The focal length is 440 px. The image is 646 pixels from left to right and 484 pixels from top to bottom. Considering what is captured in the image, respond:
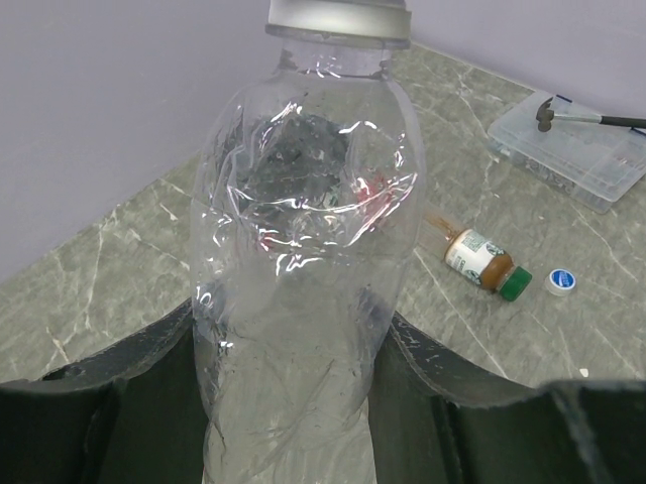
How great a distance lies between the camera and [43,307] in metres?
0.57

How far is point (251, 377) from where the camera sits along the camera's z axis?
0.330 feet

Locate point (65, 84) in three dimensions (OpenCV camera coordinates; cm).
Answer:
(-32.4, -19.8, 53.6)

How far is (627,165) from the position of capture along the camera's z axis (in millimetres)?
619

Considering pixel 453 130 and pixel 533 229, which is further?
pixel 453 130

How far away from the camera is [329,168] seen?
0.10 m

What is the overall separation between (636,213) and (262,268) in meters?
0.67

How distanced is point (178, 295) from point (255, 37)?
1.433 feet

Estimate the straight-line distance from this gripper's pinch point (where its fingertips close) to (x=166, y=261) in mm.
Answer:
499

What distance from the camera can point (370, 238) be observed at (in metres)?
0.10

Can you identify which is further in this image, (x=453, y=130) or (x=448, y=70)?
(x=448, y=70)

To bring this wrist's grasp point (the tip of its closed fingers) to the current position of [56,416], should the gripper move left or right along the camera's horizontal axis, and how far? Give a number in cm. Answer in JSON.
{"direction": "left", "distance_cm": 2.0}

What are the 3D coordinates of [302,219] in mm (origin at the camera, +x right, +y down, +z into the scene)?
(-5, -5, 96)

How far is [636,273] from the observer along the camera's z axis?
544 millimetres

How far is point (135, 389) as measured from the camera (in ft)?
0.23

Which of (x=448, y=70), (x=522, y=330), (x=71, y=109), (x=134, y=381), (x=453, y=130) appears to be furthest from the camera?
(x=448, y=70)

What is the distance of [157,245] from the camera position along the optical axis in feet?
2.03

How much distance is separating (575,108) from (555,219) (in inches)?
8.93

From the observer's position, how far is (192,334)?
0.10 metres

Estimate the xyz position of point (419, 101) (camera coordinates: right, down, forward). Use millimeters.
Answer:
(170, -249, 776)

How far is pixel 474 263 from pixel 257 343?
46.0 centimetres

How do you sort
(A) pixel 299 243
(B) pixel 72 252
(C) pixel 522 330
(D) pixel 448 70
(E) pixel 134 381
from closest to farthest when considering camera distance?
(E) pixel 134 381, (A) pixel 299 243, (C) pixel 522 330, (B) pixel 72 252, (D) pixel 448 70

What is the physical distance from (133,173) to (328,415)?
2.155 feet

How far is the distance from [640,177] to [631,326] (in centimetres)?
22.5

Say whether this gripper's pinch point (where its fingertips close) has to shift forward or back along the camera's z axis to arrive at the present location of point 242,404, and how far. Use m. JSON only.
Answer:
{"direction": "back", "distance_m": 0.047}

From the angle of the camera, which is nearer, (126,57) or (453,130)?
(126,57)

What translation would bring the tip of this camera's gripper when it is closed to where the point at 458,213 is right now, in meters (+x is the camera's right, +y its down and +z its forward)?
(0.201, -0.059, 0.470)
